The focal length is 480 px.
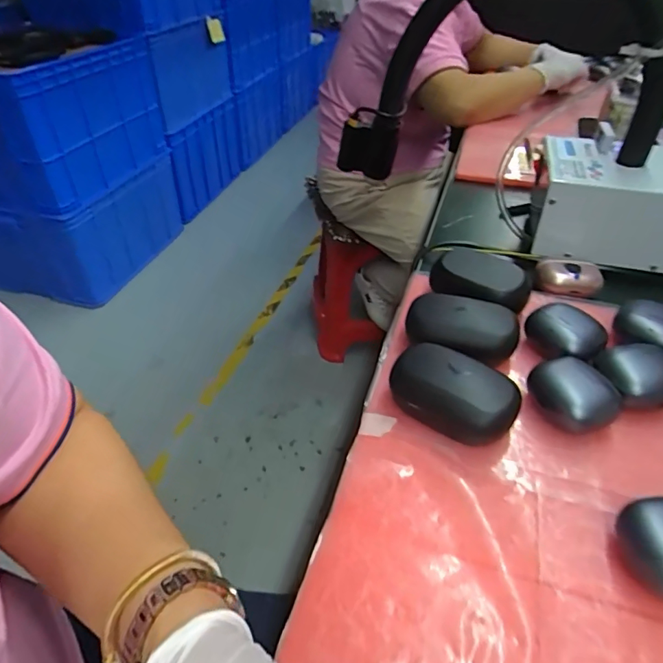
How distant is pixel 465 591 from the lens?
0.25m

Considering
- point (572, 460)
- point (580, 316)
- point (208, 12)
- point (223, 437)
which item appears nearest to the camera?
point (572, 460)

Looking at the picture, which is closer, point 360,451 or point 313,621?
point 313,621

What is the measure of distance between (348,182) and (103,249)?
875 millimetres

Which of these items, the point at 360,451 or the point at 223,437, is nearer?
the point at 360,451

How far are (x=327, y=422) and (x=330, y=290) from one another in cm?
37.5

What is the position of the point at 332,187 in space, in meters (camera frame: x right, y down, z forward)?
(0.003, -0.338, 1.101)

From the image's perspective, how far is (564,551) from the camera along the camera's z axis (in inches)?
10.54

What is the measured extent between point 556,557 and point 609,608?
0.03 m

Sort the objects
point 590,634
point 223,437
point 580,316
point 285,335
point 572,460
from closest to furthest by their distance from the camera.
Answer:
point 590,634
point 572,460
point 580,316
point 223,437
point 285,335

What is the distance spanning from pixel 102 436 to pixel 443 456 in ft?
0.73

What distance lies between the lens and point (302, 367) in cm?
139.2

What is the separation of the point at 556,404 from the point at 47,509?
0.31 m

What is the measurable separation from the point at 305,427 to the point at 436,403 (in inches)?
36.43

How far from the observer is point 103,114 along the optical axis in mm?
1394

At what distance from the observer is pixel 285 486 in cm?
111.1

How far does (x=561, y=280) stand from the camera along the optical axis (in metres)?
0.44

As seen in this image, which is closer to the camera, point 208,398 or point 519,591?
point 519,591

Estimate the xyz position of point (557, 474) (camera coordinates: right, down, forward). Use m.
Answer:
(0.143, 0.090, 0.302)

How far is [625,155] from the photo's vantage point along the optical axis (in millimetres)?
447

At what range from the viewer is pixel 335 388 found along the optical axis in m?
1.30

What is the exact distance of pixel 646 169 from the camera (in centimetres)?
44.5

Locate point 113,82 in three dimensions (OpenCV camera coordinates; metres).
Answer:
(-0.643, -0.736, 1.391)
